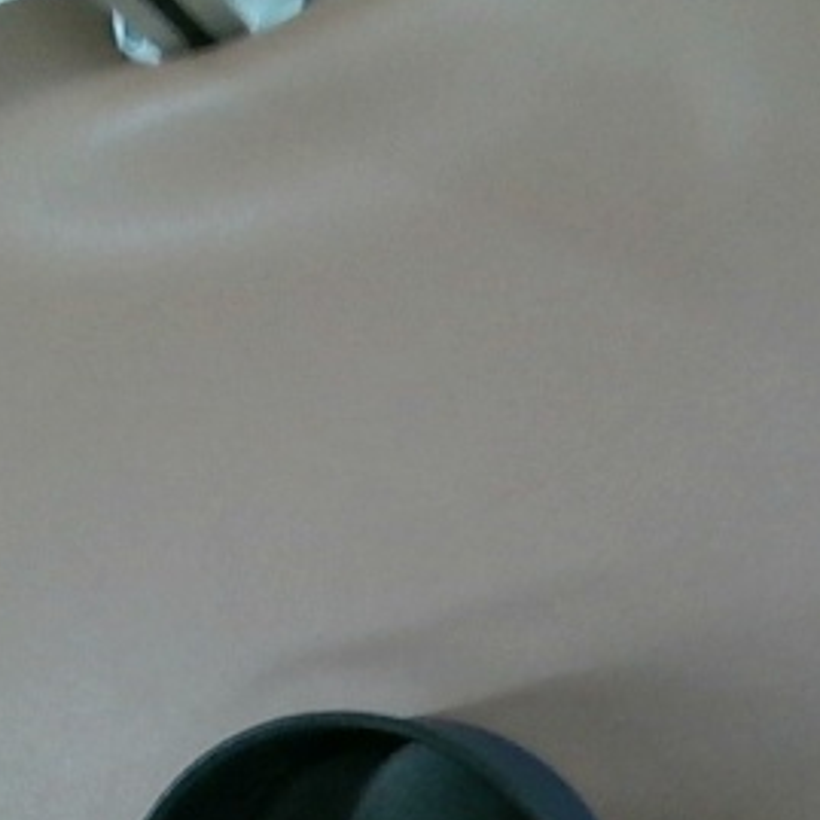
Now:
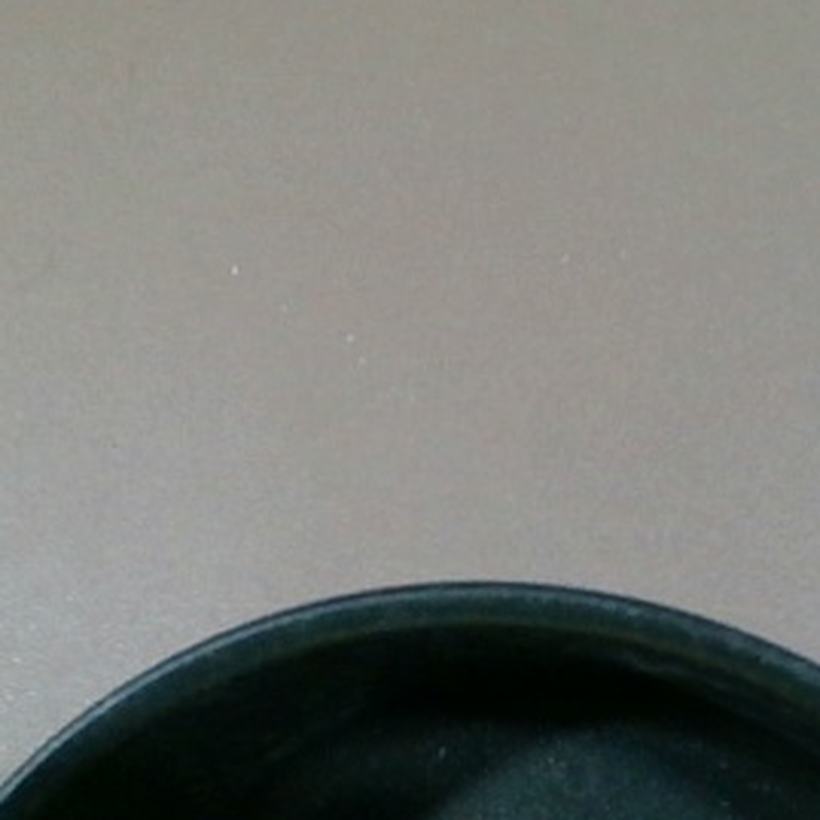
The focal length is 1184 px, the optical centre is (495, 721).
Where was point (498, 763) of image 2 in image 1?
[359, 771]
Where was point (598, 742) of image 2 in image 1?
[401, 751]
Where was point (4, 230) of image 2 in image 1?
[72, 562]
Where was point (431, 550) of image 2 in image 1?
[307, 676]
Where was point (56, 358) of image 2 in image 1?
[112, 620]
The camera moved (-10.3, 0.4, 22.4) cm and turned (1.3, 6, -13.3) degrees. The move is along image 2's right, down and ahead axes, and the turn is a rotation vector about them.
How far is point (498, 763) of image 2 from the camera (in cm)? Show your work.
Same point in image 1: (359, 771)
Lens distortion: small
With the camera's turn undone = (359, 771) rotated by (-1.3, -6, 13.3) degrees = (221, 751)
Shift in x = 221 - 498 = -277 px
Pixels from centre = 221 - 495 = -274 px
Depth = (focal length * move right - pixels from centre * move ahead) / shift = (1184 * (-10.3) - (-274) * 22.4) / (-277) = (-12195.2 - (-6137.6)) / (-277) = -6057.6 / (-277) = 21.9 cm
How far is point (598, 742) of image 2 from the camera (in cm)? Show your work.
Same point in image 1: (401, 751)
Lens distortion: small
With the camera's turn undone = (401, 751) rotated by (-1.3, -6, 13.3) degrees = (268, 741)
Shift in x = 268 - 598 = -330 px
Pixels from centre = 268 - 495 = -227 px
Depth = (focal length * move right - pixels from centre * move ahead) / shift = (1184 * (-10.3) - (-227) * 22.4) / (-330) = (-12195.2 - (-5084.8)) / (-330) = -7110.4 / (-330) = 21.5 cm
